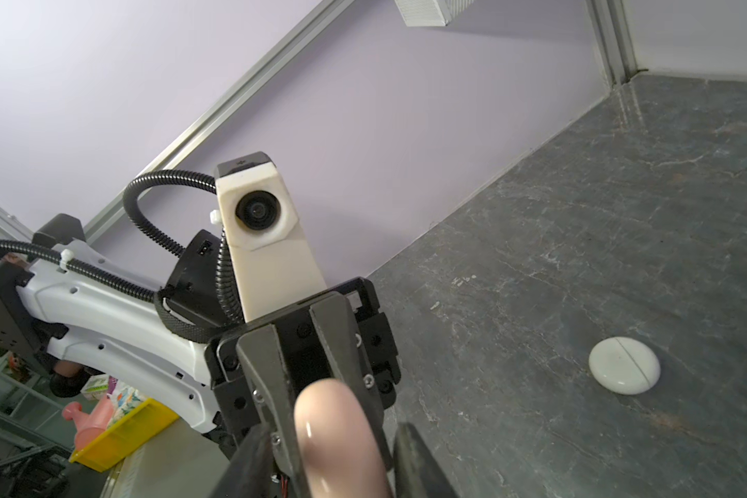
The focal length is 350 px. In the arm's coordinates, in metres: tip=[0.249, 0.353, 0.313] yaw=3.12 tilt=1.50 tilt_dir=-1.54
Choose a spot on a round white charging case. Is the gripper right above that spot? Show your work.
Round white charging case: pixel (625, 366)
Spot straight below the gripper: (329, 444)
Offset right in the picture ≈ 0.116 m
Offset up in the picture ≈ 0.153 m
Picture right, in the arm's axes = (cos(yaw), sin(yaw)) = (cos(3.12), sin(3.12)) = (-1.000, 0.022)
Picture up, in the arm's axes = (-sin(yaw), cos(yaw)) = (-0.022, -1.000)
Move = offset right × picture right + offset up × picture up = 0.116 × (-1.000, 0.022) + 0.153 × (-0.022, -1.000) = (-0.119, -0.150) m
Target = tip + move = (0.249, 0.353) + (-0.119, -0.150) = (0.130, 0.203) m
Length of the move = √((-0.119)² + (-0.150)²) = 0.191 m
Lined up (within 0.02 m)? 0.191 ≥ 0.02, so no
